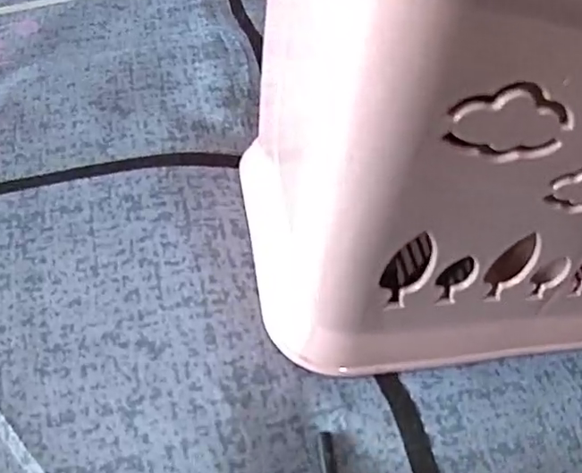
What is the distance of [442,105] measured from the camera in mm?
85

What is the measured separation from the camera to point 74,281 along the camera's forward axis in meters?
0.150

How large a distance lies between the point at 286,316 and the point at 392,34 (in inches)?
3.35

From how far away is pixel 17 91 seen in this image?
8.25 inches

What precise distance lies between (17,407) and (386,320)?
96 mm

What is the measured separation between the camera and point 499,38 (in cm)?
7.5

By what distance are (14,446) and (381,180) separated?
104 mm

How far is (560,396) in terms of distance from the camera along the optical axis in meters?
0.140

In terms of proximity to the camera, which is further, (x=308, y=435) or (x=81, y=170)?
(x=81, y=170)

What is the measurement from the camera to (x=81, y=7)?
26.3cm

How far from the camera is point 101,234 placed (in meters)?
0.162

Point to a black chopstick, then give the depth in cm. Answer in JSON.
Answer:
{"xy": [330, 460], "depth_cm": 12.1}

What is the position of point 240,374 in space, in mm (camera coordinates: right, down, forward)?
(-13, 34, 135)

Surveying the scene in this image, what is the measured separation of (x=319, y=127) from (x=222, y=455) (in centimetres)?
7.6

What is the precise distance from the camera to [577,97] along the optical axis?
8.6 centimetres

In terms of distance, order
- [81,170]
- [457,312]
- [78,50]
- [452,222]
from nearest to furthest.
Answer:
[452,222]
[457,312]
[81,170]
[78,50]

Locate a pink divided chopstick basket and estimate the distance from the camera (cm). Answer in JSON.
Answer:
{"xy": [504, 211], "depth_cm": 10.8}

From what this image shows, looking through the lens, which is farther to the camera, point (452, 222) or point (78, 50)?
point (78, 50)

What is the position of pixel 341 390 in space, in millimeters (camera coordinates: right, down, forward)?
(13, 39, 135)
